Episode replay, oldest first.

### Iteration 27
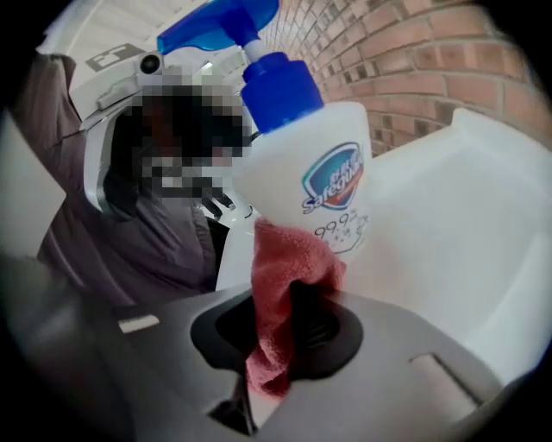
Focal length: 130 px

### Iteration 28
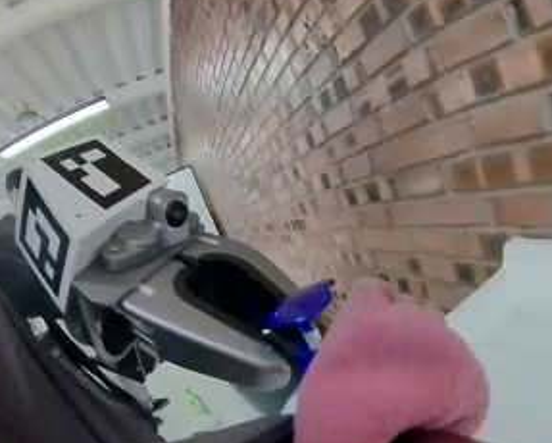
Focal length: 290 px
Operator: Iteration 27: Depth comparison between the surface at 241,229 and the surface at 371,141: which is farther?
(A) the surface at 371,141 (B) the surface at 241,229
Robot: A
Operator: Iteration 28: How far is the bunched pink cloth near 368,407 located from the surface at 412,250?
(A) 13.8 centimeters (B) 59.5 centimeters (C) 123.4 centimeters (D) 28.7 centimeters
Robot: B
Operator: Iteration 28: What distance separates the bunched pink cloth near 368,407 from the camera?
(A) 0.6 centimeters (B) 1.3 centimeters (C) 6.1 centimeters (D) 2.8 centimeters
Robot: C
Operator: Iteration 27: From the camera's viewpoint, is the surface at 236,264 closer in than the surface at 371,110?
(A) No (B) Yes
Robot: B
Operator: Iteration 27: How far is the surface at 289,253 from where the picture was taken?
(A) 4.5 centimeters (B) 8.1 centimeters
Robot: B
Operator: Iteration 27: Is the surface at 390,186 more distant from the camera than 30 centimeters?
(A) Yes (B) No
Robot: B
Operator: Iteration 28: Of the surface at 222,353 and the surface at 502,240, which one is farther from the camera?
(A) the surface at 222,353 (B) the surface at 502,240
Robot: B
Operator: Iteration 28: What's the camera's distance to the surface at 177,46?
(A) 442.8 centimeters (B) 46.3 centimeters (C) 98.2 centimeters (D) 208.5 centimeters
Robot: D
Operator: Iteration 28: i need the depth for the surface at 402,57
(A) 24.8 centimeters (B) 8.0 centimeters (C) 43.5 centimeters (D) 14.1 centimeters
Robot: C
